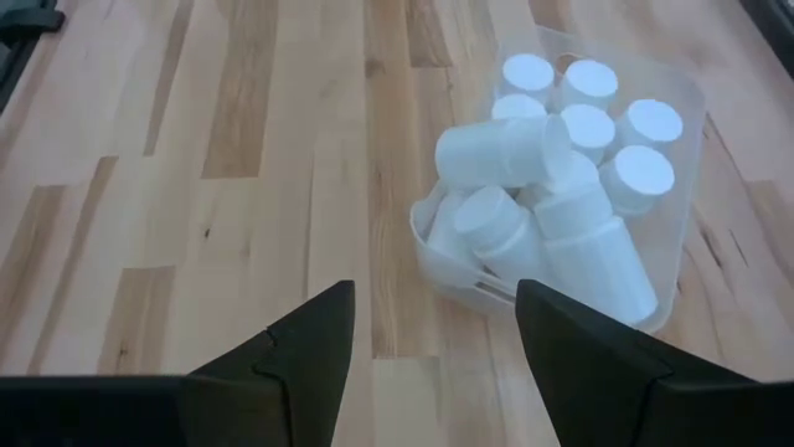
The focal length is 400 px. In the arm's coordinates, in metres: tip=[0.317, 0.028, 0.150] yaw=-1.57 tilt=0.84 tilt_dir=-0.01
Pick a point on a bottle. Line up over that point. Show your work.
Bottle: pixel (494, 224)
Spot straight below the gripper: (411, 374)
Offset right in the picture ~ 0.043 m
Offset up in the picture ~ 0.071 m
Picture right, in the arm's axes = (cos(yaw), sin(yaw)) = (cos(-1.57), sin(-1.57)) = (0.001, -1.000)
Picture up, in the arm's axes = (-sin(yaw), cos(yaw)) = (1.000, 0.001)
Move = offset right * picture right + offset up * picture up = 0.043 * (0.001, -1.000) + 0.071 * (1.000, 0.001) = (0.071, -0.043) m
Target = tip + move = (0.317, 0.028) + (0.071, -0.043) = (0.388, -0.015) m
Distance to move = sqrt(0.071**2 + (-0.043)**2) = 0.083 m
Lined up before the move (within 0.02 m)? 0.083 >= 0.02, so no
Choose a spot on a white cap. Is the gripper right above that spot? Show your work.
White cap: pixel (514, 106)
Spot straight below the gripper: (411, 374)
Offset right in the picture ~ 0.064 m
Offset up in the picture ~ 0.157 m
Picture right, in the arm's axes = (cos(yaw), sin(yaw)) = (cos(-1.57), sin(-1.57)) = (0.001, -1.000)
Picture up, in the arm's axes = (-sin(yaw), cos(yaw)) = (1.000, 0.001)
Move = offset right * picture right + offset up * picture up = 0.064 * (0.001, -1.000) + 0.157 * (1.000, 0.001) = (0.157, -0.064) m
Target = tip + move = (0.317, 0.028) + (0.157, -0.064) = (0.474, -0.036) m
Distance to move = sqrt(0.157**2 + (-0.064)**2) = 0.170 m
Lined up (within 0.02 m)? 0.170 >= 0.02, so no
